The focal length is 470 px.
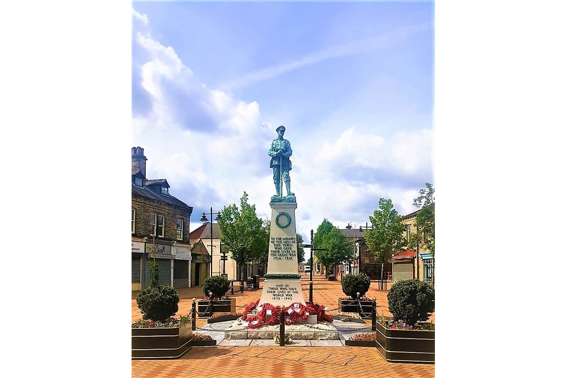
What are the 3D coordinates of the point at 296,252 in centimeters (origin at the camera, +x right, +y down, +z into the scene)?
(29, 144, 1075)

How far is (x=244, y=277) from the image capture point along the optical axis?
34.2 meters

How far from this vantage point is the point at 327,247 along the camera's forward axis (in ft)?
128

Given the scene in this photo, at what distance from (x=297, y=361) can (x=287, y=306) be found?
3.56 m

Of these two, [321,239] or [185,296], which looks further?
[321,239]

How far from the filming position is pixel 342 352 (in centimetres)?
731

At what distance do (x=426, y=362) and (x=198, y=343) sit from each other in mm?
3702

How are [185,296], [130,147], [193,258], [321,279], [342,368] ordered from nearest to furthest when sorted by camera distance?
[130,147]
[342,368]
[185,296]
[193,258]
[321,279]

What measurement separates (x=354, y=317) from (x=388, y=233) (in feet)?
43.7

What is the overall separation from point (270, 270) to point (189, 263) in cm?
1410

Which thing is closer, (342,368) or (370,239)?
(342,368)

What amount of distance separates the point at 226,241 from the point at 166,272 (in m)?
4.25

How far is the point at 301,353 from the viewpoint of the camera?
7254 millimetres

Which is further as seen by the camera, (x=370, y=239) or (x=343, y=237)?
(x=343, y=237)

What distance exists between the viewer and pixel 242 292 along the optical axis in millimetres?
22516

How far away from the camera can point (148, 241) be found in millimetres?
19766

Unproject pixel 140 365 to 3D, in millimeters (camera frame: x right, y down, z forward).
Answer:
(-1963, 2427, 6527)

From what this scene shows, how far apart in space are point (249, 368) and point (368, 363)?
1.66 metres

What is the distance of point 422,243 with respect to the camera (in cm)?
1717

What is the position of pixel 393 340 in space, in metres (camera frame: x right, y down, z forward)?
(1.56, 2.14, 6.70)

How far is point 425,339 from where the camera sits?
6625 mm

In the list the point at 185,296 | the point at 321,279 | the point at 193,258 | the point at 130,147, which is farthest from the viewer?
the point at 321,279

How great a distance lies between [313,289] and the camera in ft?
82.0
